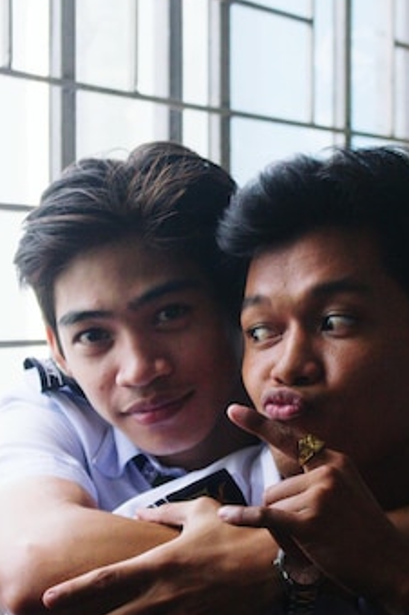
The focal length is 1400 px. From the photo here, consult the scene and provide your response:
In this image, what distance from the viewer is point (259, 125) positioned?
3.38m

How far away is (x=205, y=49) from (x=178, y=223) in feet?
5.96

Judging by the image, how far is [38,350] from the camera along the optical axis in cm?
267

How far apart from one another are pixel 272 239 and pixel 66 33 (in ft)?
4.76

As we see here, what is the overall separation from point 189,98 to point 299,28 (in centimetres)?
59

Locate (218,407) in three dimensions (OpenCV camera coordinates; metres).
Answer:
(0.01, 0.10, 1.43)

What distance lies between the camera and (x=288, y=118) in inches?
138

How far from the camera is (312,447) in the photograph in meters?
1.13

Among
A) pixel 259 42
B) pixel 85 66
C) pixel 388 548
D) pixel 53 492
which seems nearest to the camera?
pixel 388 548

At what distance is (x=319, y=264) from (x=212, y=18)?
203 cm

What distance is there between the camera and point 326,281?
1.25 m

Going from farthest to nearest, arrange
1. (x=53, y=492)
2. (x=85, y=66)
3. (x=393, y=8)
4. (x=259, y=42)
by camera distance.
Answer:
(x=393, y=8) > (x=259, y=42) > (x=85, y=66) > (x=53, y=492)

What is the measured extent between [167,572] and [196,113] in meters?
2.08

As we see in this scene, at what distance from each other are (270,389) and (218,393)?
0.69 ft

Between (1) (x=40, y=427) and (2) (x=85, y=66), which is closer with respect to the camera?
(1) (x=40, y=427)

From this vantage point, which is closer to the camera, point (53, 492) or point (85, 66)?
point (53, 492)

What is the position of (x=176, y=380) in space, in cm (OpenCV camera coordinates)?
(-3, 7, 140)

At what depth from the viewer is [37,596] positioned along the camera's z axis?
121 cm

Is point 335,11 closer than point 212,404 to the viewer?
No

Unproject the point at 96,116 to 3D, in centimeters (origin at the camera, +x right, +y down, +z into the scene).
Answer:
(-21, -37, 279)

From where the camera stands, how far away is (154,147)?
1.55m

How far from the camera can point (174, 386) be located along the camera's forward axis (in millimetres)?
1398

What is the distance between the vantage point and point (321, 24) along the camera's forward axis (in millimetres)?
3716
